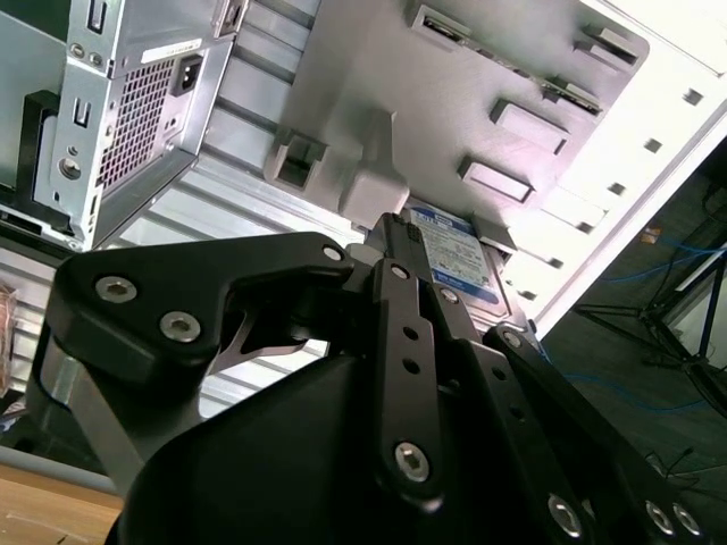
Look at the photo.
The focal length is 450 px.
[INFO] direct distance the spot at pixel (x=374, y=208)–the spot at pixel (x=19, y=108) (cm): 16
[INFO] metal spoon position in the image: no metal spoon in view
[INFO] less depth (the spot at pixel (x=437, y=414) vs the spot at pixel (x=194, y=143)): spot at pixel (x=437, y=414)
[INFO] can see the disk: yes
